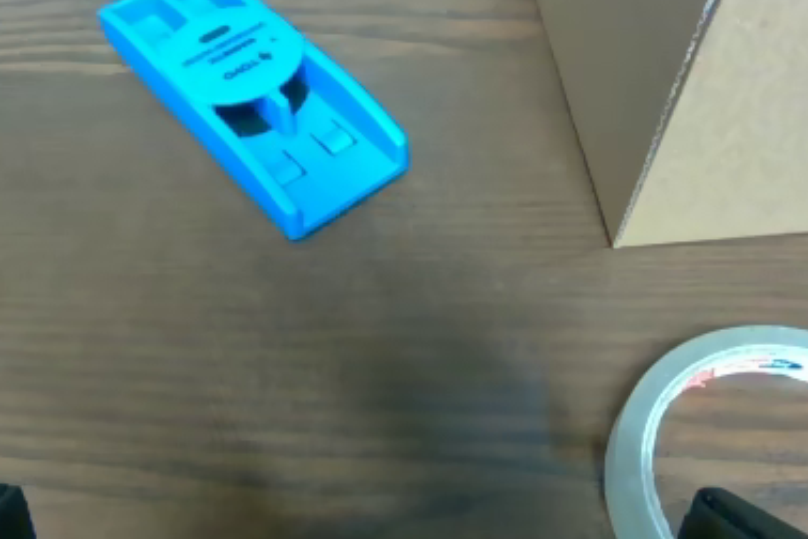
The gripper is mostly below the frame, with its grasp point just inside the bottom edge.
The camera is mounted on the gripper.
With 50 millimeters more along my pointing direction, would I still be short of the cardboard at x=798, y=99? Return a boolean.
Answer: True
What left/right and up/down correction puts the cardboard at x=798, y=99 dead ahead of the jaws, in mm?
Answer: Right 114 millimeters, up 36 millimeters.
